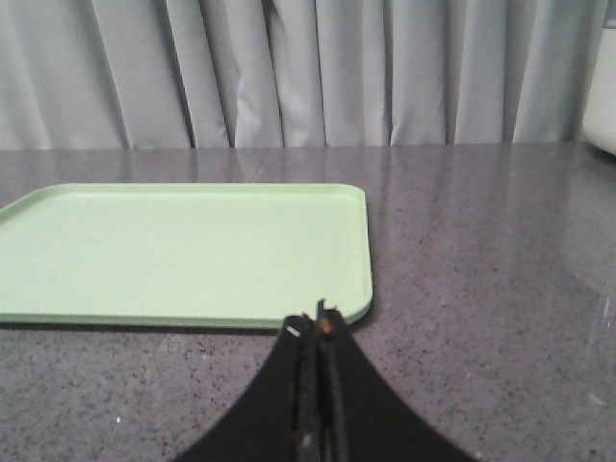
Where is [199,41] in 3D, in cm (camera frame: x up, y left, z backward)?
(26.6, 15.7, -71.3)

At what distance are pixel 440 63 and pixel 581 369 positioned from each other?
1.665 ft

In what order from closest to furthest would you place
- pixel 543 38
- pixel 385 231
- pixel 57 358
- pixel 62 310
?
pixel 57 358 → pixel 62 310 → pixel 385 231 → pixel 543 38

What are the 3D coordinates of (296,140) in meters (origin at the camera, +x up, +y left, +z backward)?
(0.125, 0.013, -0.741)

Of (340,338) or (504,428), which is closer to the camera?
(340,338)

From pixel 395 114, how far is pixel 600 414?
0.540 meters

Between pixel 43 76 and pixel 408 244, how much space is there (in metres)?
0.650

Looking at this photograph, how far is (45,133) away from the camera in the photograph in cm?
78.7

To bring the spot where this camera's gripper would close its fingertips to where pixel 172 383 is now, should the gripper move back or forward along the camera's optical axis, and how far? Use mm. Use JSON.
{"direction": "forward", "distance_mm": 149}

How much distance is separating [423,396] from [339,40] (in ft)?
1.765

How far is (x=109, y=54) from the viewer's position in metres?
0.723

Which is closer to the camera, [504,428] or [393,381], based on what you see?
[504,428]

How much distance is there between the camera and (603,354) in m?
0.273

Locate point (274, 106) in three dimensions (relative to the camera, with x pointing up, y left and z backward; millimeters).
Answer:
(178, 47, -744)

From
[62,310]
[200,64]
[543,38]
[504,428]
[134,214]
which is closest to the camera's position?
[504,428]

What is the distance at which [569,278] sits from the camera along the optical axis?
351mm

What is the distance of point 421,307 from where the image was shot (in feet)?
1.060

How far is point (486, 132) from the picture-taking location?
2.329 feet

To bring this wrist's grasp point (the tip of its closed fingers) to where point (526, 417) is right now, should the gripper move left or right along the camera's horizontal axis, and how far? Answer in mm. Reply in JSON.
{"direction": "right", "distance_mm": 105}

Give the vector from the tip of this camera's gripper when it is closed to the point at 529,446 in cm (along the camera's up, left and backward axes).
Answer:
(-7.2, -10.0, -10.2)

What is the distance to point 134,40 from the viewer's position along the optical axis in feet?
2.337

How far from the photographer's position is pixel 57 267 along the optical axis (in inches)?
15.44

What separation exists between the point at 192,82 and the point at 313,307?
52.2 cm

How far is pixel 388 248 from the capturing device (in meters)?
0.406

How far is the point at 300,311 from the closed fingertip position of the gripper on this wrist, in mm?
206

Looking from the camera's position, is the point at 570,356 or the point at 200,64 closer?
the point at 570,356

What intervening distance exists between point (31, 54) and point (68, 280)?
529mm
